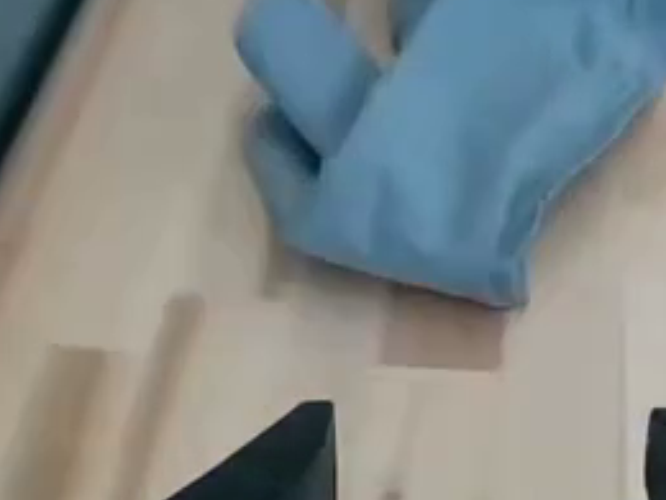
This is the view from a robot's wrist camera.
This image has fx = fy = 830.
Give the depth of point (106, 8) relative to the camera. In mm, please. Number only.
455
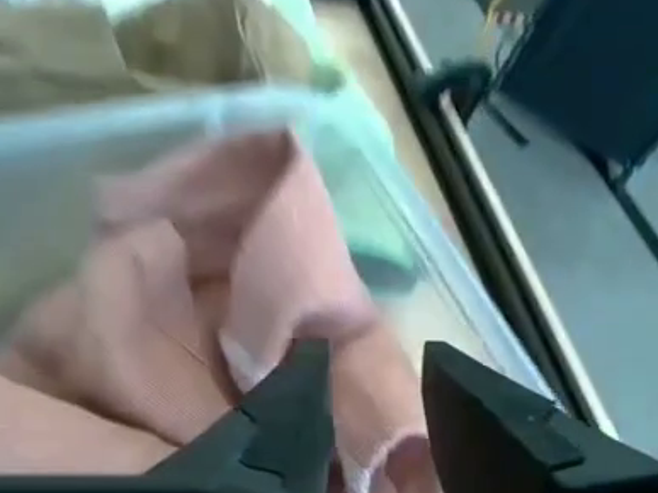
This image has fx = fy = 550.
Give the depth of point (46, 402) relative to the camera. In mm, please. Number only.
150
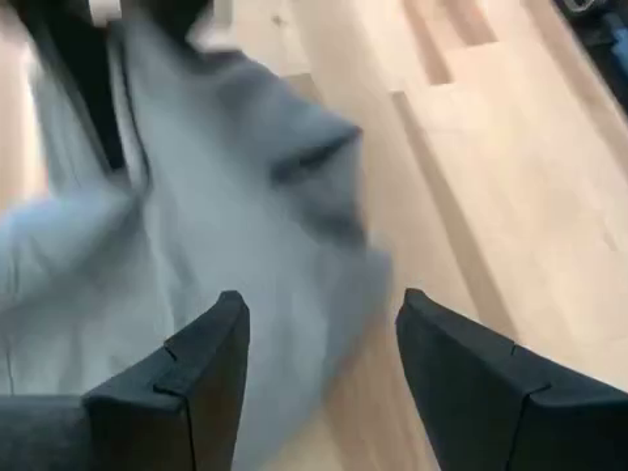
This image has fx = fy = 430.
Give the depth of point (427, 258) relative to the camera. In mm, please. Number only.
243
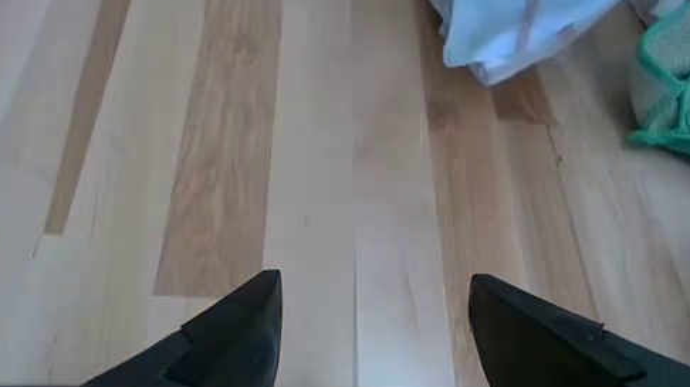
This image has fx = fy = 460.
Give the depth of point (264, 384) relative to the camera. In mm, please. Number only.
86
